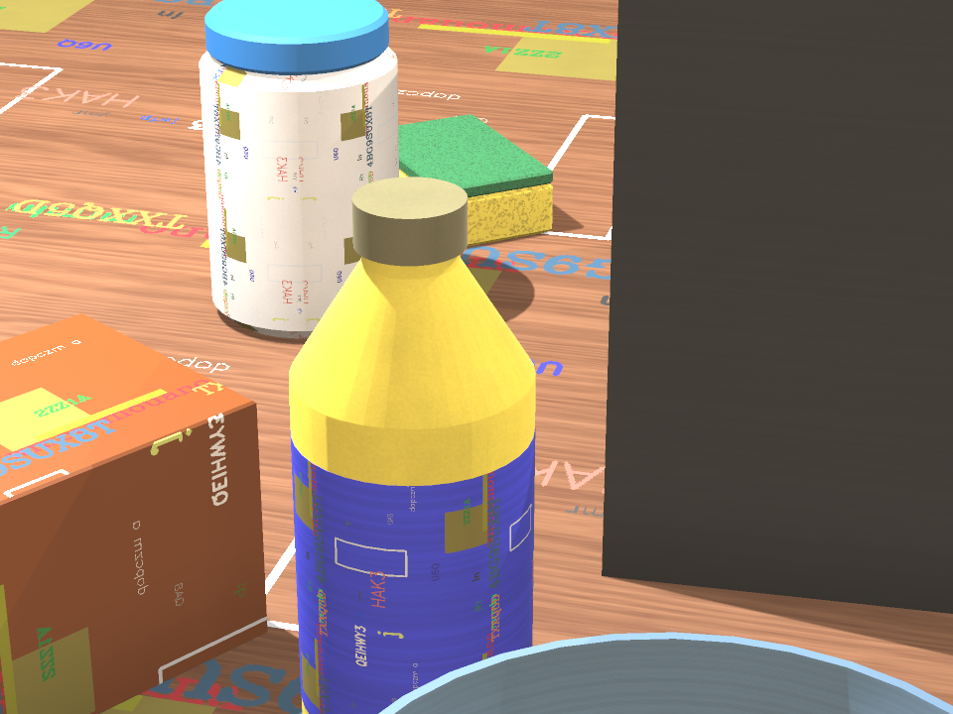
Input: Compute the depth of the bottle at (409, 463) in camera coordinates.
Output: Around 56.4 cm
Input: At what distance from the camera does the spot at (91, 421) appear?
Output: Around 63.8 cm
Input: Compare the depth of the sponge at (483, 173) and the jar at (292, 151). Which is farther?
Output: The sponge
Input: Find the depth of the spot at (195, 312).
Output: Around 90.5 cm
